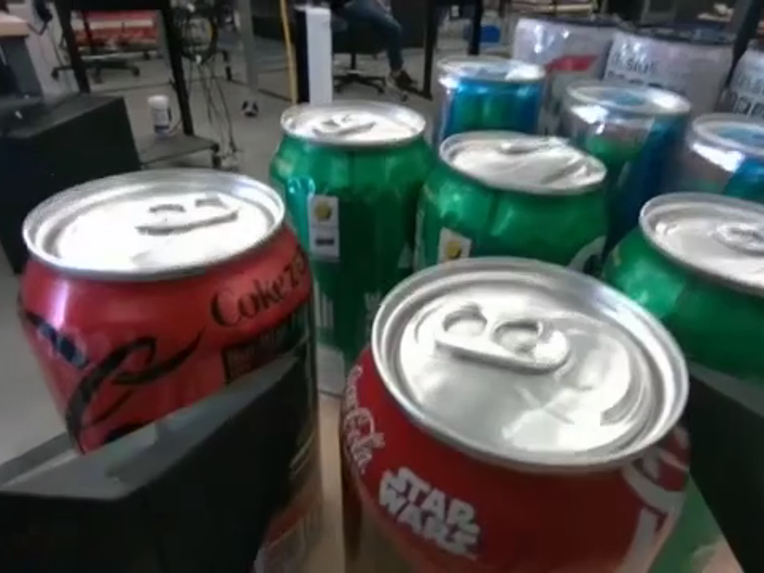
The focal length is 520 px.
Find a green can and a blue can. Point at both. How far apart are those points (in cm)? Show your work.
Green can: pixel (514, 188), depth ≈ 15.2 cm
Blue can: pixel (489, 93), depth ≈ 22.9 cm
Difference across the image ≈ 5.8 cm
Depth difference = 22.9 − 15.2 = 7.7 cm
Total distance = √(difference across the image² + depth difference²) = √(5.8² + 7.7²) = 9.6 cm
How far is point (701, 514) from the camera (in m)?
0.15
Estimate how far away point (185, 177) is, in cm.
14.0
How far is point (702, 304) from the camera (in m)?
0.12
